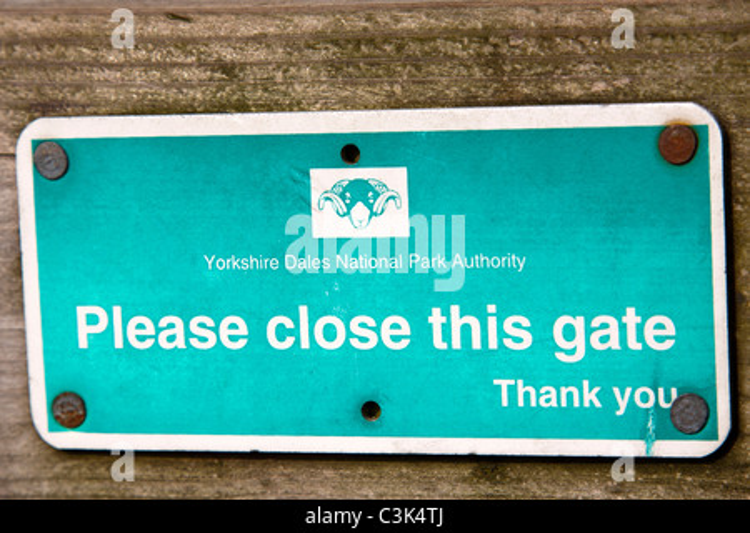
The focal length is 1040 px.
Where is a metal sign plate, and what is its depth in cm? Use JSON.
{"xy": [377, 283], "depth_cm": 28.8}
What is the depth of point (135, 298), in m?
0.29
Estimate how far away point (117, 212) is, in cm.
29.5
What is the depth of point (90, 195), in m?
0.30
